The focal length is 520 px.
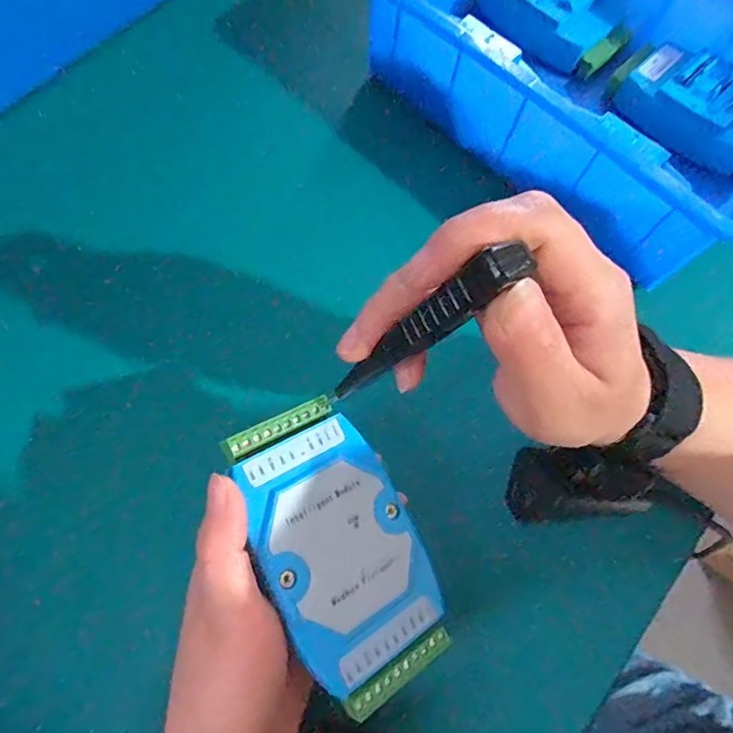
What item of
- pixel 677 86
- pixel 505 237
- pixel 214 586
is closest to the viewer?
pixel 505 237

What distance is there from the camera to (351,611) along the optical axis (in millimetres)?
217

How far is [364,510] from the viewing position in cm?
23.2

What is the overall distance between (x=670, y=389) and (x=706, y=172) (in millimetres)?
261

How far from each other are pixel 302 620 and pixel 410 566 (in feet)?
0.17

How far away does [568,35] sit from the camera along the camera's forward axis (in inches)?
15.82

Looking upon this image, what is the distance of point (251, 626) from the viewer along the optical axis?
199 millimetres

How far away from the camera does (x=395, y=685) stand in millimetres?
221

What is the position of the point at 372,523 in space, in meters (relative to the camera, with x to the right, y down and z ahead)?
(0.002, 0.069, 0.231)

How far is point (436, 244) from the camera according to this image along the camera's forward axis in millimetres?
153

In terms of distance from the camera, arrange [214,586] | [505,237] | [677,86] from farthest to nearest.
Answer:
[677,86] → [214,586] → [505,237]

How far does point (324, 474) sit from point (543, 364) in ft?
0.36

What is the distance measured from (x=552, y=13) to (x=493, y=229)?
35.9 centimetres

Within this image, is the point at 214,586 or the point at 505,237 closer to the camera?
the point at 505,237

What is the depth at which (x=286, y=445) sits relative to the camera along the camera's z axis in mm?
229

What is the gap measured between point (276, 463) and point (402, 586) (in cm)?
7.6

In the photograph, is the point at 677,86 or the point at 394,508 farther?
the point at 677,86

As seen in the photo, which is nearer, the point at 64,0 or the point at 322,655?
the point at 322,655

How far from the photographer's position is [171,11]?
0.44 meters

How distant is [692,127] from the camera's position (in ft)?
1.26

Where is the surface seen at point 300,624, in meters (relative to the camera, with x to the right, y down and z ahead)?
(-0.027, 0.102, 0.208)

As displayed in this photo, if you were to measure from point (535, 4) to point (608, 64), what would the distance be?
0.243ft

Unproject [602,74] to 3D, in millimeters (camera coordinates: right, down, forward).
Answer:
(185, -230, 415)
